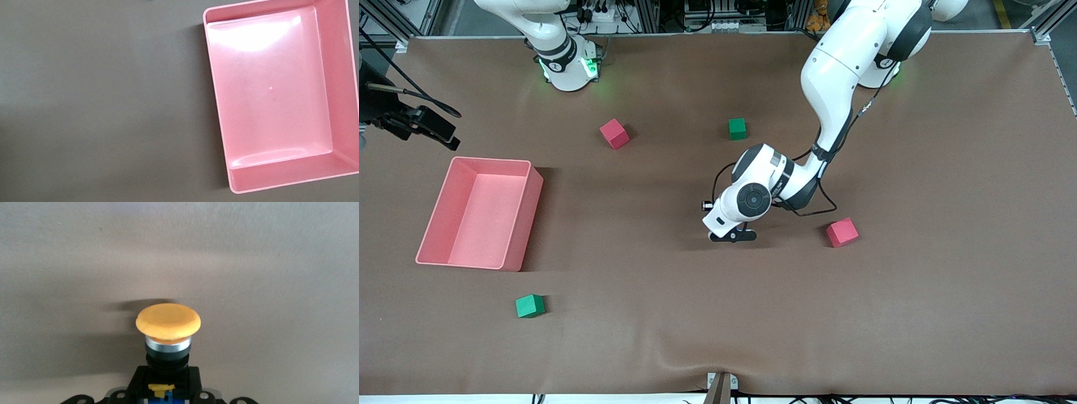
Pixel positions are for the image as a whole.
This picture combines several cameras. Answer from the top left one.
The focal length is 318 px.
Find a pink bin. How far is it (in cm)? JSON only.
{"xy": [297, 174], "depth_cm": 58.4}
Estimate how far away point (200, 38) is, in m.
0.620
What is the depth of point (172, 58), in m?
0.624
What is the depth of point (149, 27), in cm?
61.7
